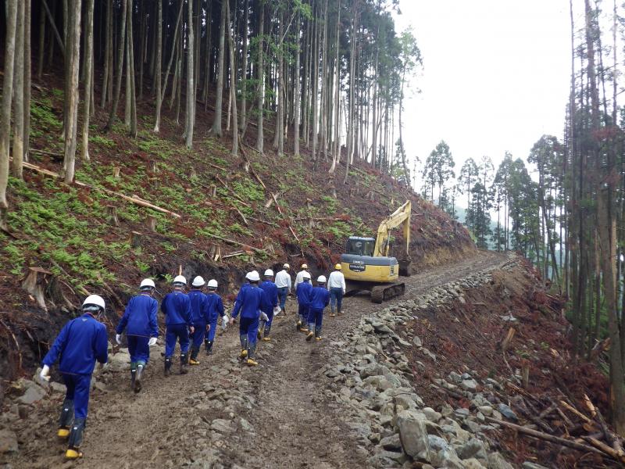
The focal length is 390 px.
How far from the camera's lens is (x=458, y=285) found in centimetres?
2172

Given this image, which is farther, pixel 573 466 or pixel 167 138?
pixel 167 138

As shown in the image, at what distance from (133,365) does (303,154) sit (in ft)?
89.0

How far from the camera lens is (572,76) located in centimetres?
1717

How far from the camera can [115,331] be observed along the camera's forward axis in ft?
29.0

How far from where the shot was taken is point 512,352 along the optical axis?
17.5m

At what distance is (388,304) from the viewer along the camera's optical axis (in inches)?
622

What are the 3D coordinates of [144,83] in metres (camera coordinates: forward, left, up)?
(31.84, 13.77, 12.42)

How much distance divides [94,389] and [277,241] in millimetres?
11655

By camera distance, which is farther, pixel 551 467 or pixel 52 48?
pixel 52 48

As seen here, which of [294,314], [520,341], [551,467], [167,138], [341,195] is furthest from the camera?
[341,195]

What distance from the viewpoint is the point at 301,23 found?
3192 cm

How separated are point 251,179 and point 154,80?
13.3 meters

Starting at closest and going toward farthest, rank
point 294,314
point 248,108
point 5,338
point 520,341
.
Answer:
point 5,338 → point 294,314 → point 520,341 → point 248,108

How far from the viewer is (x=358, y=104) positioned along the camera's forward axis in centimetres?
3991

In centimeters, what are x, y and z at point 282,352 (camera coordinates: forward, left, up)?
(1005, 78, -305)

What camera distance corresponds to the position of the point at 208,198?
60.6ft

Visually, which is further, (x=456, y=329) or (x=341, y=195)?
(x=341, y=195)

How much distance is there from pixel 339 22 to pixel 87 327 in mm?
31535

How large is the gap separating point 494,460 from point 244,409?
466cm

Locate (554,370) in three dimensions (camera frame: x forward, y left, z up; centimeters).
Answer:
(1672, -1043, -585)

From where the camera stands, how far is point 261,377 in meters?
8.06

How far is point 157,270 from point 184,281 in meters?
3.85
